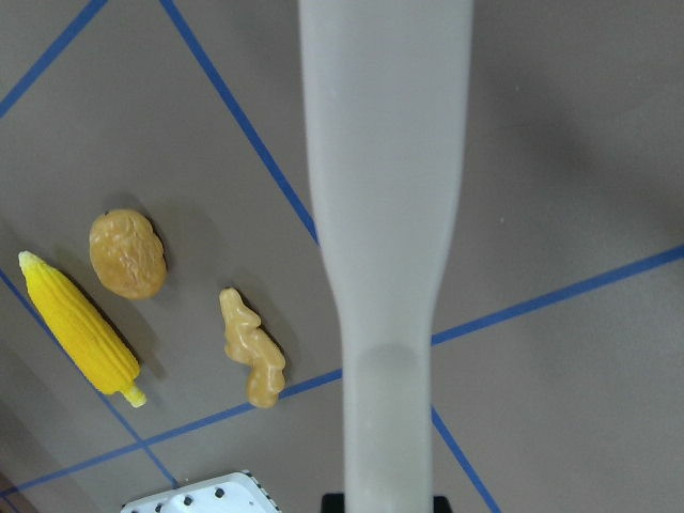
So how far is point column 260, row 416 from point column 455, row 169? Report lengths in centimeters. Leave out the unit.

49.4

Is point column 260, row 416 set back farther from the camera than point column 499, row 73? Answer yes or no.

Yes

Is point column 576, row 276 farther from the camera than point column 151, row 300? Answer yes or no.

No

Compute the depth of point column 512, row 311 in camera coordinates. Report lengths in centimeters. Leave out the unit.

41.3

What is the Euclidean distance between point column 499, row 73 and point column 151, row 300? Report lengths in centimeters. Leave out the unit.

40.8

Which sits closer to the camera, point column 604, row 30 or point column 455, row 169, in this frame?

point column 455, row 169

